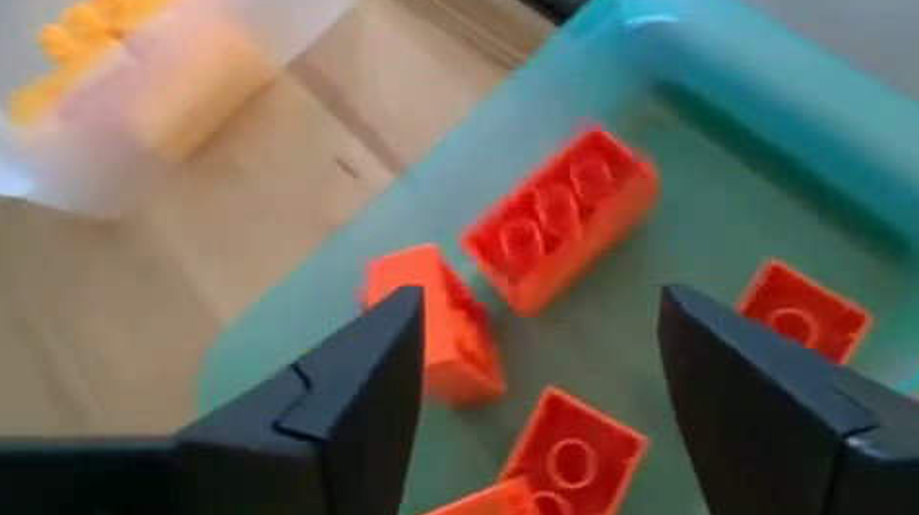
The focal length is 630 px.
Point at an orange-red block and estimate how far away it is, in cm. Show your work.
Position in the image: (582, 200)
Edge pixels: (491, 281), (635, 153)
Size in pixels = sqrt((635 - 491)**2 + (281 - 153)**2) = 193 px
True size ~ 6.4 cm
Distance from the camera = focal length * true size / size in pixels = 630 * 6.4 / 193 = 20.9 cm
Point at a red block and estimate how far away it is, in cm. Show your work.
Position in the image: (578, 454)
Edge pixels: (516, 447), (621, 502)
Size in pixels = sqrt((621 - 516)**2 + (502 - 447)**2) = 119 px
True size ~ 3.2 cm
Distance from the camera = focal length * true size / size in pixels = 630 * 3.2 / 119 = 16.9 cm
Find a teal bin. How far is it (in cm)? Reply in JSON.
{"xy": [828, 179], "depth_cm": 20.3}
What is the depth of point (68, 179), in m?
0.24
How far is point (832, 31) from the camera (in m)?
1.12
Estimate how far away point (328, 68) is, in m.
0.29
